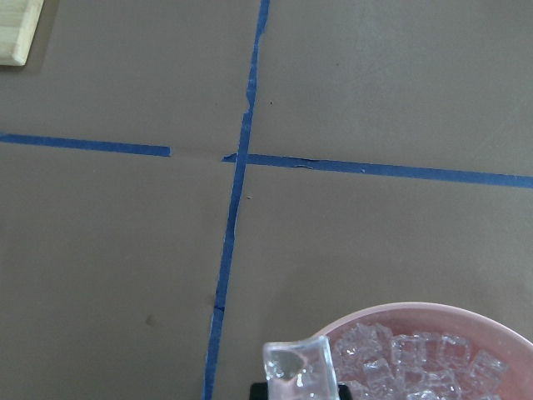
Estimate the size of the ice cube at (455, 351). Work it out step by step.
Real size ≈ 2.2 cm
Edge pixels: (438, 349), (470, 354)
Size in the image = √((470 − 438)² + (354 − 349)²) = 32 px
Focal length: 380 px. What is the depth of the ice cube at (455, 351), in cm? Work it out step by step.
Distance = focal length × real size / size in the image = 380 × 2.2 / 32 = 26.1 cm
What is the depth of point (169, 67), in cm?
40.0
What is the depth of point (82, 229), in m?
0.377
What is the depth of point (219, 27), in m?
0.401
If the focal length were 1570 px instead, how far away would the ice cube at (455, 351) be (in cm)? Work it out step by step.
Distance = focal length × real size / size in the image = 1570 × 2.2 / 32 = 107.9 cm
